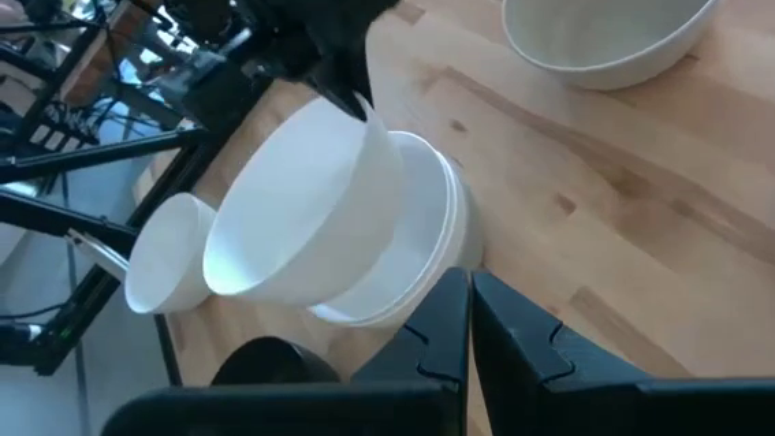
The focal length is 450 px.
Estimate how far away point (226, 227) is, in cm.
32.6
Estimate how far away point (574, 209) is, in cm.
35.3
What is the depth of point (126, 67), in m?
1.59
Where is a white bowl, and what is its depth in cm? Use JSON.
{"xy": [603, 22], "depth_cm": 40.0}
